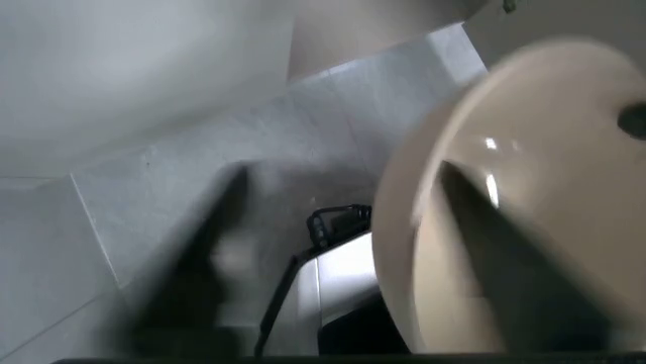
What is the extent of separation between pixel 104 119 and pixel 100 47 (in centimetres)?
15.7

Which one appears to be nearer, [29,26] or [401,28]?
[29,26]

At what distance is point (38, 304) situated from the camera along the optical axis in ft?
1.442

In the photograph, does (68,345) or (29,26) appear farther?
(68,345)

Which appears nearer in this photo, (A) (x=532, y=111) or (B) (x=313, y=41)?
(A) (x=532, y=111)

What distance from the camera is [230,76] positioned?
0.387 m

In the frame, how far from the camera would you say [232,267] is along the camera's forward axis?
669 mm

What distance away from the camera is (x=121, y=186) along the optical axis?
623 millimetres

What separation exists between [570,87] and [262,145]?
1.895 feet

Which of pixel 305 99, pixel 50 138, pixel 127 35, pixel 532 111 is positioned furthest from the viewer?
pixel 305 99

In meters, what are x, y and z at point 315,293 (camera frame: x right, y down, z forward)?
(-0.010, 0.155, 0.474)

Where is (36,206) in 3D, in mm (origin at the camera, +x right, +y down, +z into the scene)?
(-443, 32, 500)

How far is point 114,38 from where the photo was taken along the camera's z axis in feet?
0.735

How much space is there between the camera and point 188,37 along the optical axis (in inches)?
10.45

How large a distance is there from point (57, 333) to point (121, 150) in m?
0.272

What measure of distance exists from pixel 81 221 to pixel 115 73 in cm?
45.3

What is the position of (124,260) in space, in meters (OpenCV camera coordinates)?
(-0.383, 0.143, 0.629)

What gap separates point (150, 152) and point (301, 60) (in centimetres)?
34.1

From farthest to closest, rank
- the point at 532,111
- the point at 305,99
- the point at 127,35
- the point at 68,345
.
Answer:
the point at 305,99 → the point at 68,345 → the point at 127,35 → the point at 532,111

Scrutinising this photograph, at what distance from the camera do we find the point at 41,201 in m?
0.516

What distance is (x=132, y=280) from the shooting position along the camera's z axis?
0.635 m

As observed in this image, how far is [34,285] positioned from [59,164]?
17.0 centimetres

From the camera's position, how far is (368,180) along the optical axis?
0.709m
